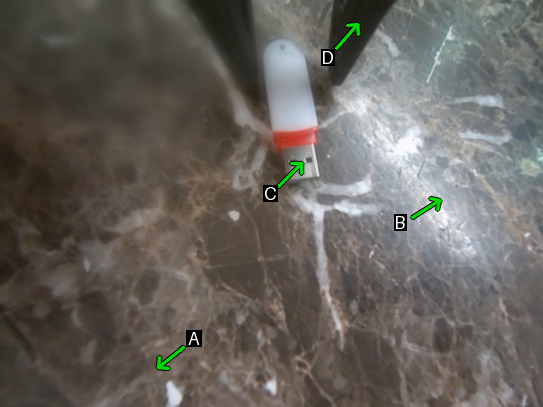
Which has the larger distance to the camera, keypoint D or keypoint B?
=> That would be keypoint B.
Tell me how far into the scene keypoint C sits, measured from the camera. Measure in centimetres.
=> I'd say 8.7 centimetres.
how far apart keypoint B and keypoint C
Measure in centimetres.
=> Looks like 5.8 centimetres.
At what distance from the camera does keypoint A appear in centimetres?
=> Its depth is about 7.7 centimetres.
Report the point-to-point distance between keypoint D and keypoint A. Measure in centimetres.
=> About 11.4 centimetres.
